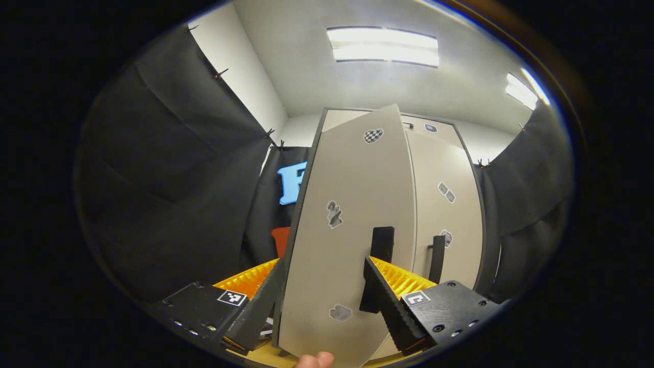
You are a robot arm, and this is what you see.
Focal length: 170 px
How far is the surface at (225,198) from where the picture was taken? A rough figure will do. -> That's 0.58 metres.
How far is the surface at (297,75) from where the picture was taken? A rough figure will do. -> That's 1.40 metres.
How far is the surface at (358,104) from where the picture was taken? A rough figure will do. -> That's 1.84 metres.
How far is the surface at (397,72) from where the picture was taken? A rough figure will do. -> That's 1.19 metres.
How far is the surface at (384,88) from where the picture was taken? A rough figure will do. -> That's 1.49 metres.
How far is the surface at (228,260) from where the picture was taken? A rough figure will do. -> That's 0.55 metres.
